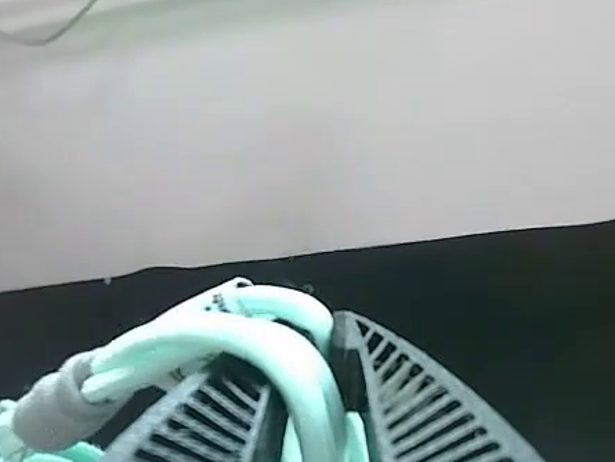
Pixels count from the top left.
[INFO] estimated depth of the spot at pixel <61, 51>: 16.3 inches
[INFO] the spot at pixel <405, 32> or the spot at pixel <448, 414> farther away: the spot at pixel <405, 32>
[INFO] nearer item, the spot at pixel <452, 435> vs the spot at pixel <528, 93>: the spot at pixel <452, 435>
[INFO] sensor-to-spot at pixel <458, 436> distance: 3.7 inches
